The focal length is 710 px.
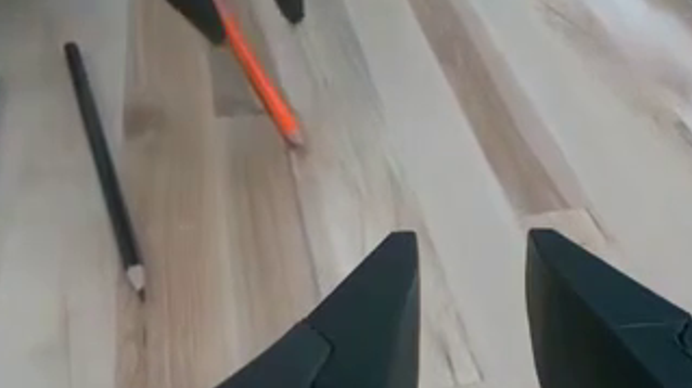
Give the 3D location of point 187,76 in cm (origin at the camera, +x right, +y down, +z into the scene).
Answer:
(-8.5, -6.4, 38.5)

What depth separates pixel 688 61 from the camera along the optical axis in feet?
1.464

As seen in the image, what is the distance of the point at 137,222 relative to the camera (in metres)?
0.312

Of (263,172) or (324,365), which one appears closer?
(324,365)

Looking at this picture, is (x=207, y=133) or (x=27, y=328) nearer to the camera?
(x=27, y=328)

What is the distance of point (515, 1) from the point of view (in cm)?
48.1

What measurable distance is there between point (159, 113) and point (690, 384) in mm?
332

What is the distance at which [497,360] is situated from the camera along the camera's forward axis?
279 mm

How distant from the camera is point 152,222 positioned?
1.026 ft

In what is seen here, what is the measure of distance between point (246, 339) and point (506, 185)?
15.0 cm

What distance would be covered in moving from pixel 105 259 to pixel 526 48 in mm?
282

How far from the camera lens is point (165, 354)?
270 mm

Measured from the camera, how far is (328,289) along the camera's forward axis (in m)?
0.297

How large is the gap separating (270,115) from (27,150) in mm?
114

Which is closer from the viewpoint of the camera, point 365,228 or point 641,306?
point 641,306

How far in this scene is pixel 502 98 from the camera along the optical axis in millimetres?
399

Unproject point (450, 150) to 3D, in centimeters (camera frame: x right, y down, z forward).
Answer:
(5.5, -2.3, 36.3)

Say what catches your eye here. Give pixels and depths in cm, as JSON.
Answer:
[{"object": "orange pencil", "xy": [257, 81], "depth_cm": 38.2}]
